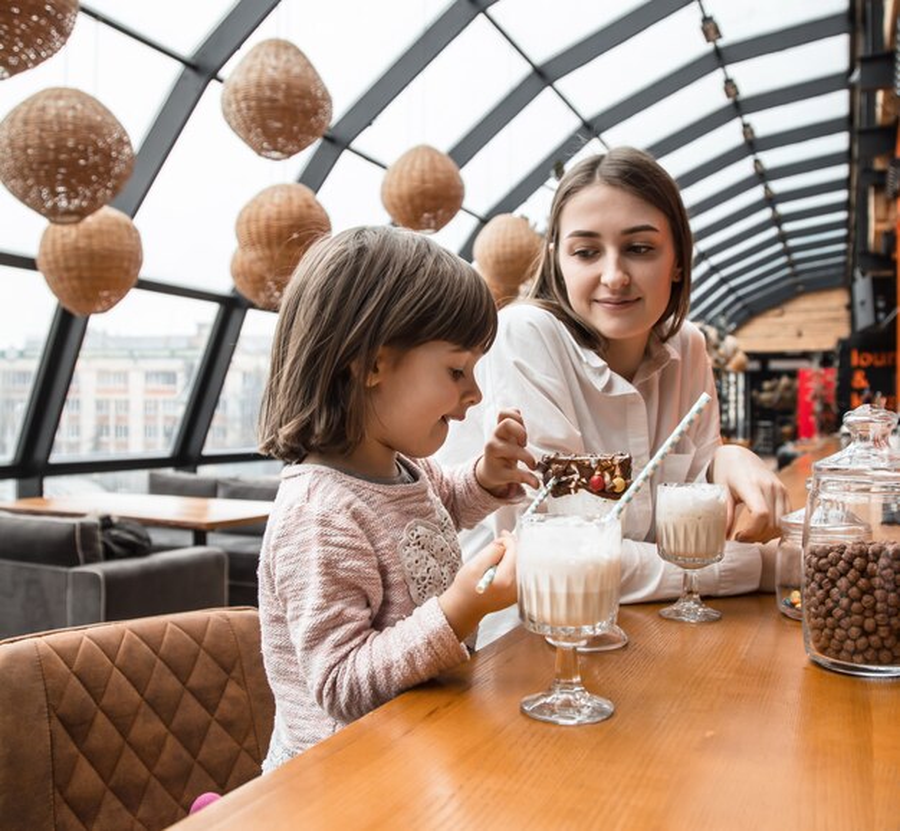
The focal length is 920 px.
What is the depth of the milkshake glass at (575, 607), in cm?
92.4
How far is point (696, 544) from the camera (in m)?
1.332
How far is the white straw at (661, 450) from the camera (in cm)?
104.3
